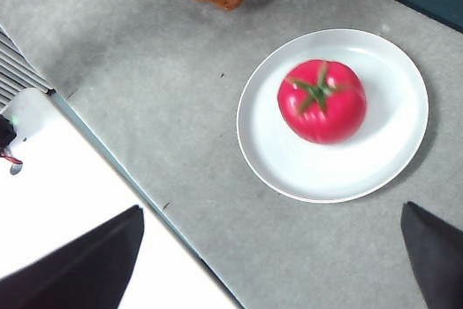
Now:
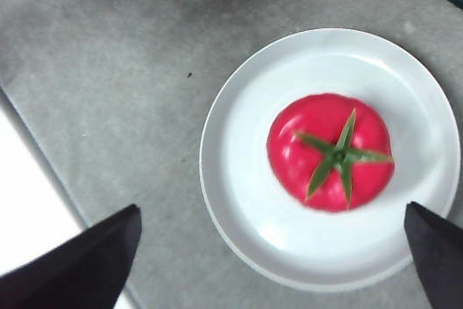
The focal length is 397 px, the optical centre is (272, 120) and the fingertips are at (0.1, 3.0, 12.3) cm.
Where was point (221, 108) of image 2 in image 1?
[250, 92]
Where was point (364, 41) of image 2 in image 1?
[351, 35]
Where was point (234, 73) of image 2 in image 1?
[258, 67]
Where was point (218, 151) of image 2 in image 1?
[250, 123]
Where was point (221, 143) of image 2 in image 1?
[251, 117]
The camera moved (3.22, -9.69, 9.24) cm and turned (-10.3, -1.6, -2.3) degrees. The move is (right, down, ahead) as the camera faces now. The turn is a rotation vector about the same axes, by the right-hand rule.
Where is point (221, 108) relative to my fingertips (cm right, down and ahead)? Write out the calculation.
Same point in image 1: (250, 92)
Lens distortion: small
With the camera's turn undone = (250, 92) rotated by (10.3, 1.6, 2.3) degrees = (263, 18)
Disparity in y = 18 - 108 = -90 px
Pixels from centre = 18 - 120 = -102 px
Depth = (focal length · move down - pixels from centre · move ahead) / disparity = (397 · (-9.69) - (-102) · 9.24) / (-90) = (-3846.93 - (-942.48)) / (-90) = -2904.45 / (-90) = 32.3 cm
Right of the camera = (x - centre x) · depth / focal length = (221 - 272) · 32.3 / 397 = -4.1 cm
Down from the camera = (y - centre y) · depth / focal length = (108 - 120) · 32.3 / 397 = -1.0 cm
Offset = (right, down, depth) - fingertips = (-4.1, -1.0, 32.3) - (0.1, 3.0, 12.3) = (-4.2, -4.0, 20.0) cm
Would the fingertips close on that exact spot? no
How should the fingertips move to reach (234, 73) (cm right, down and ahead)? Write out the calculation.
Same point in image 1: (258, 67)
Lens distortion: small
With the camera's turn undone = (258, 67) rotated by (10.3, 1.6, 2.3) degrees = (272, -9)
Disparity in y = -9 - 73 = -82 px
Pixels from centre = -9 - 120 = -129 px
Depth = (focal length · move down - pixels from centre · move ahead) / disparity = (397 · (-9.69) - (-129) · 9.24) / (-82) = (-3846.93 - (-1191.96)) / (-82) = -2654.97 / (-82) = 32.4 cm
Right of the camera = (x - centre x) · depth / focal length = (234 - 272) · 32.4 / 397 = -3.1 cm
Down from the camera = (y - centre y) · depth / focal length = (73 - 120) · 32.4 / 397 = -3.8 cm
Offset = (right, down, depth) - fingertips = (-3.1, -3.8, 32.4) - (0.1, 3.0, 12.3) = (-3.2, -6.8, 20.1) cm
Would the fingertips close on that exact spot? no
